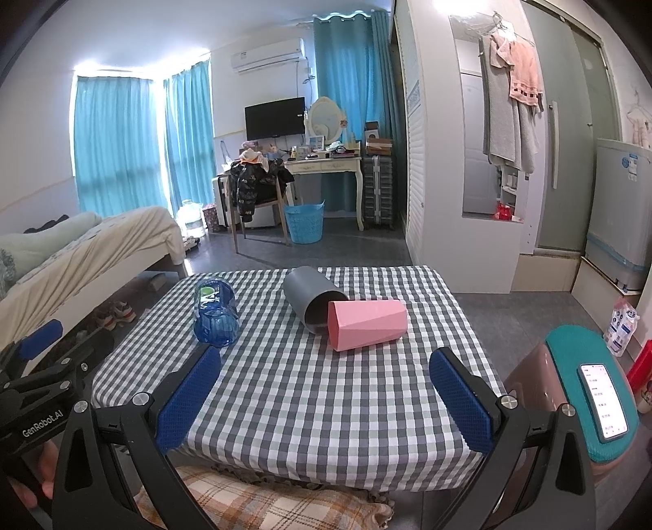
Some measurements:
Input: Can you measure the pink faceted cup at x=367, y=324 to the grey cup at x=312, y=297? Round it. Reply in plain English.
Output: Measured point to point, the pink faceted cup at x=367, y=324 and the grey cup at x=312, y=297 are 8 cm apart.
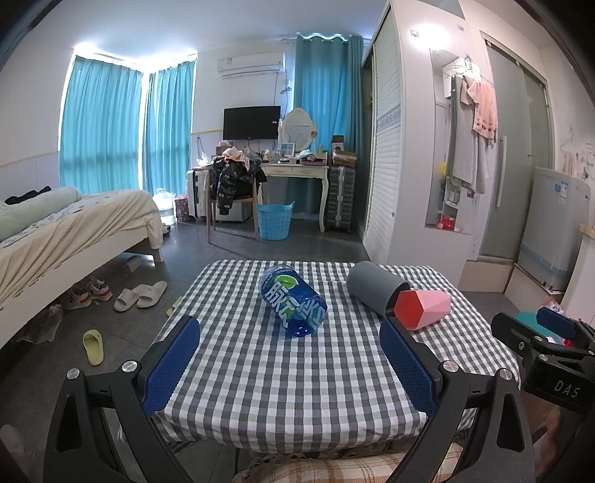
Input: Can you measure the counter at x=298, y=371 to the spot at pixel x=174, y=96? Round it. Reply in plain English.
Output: Measured point to point, the counter at x=298, y=371 and the spot at pixel x=174, y=96 are 380 cm apart.
